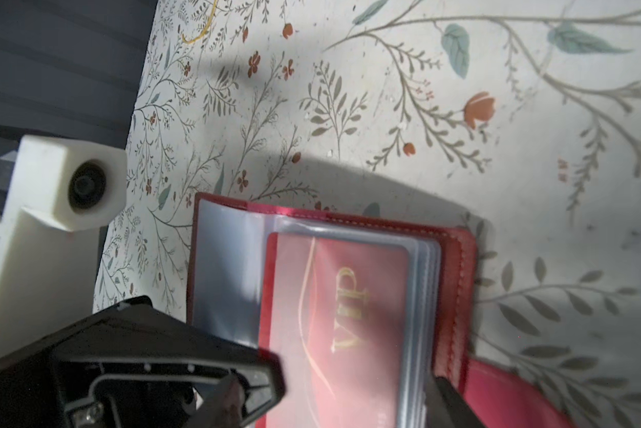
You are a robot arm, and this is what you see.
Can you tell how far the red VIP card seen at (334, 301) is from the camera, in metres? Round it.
0.13 metres

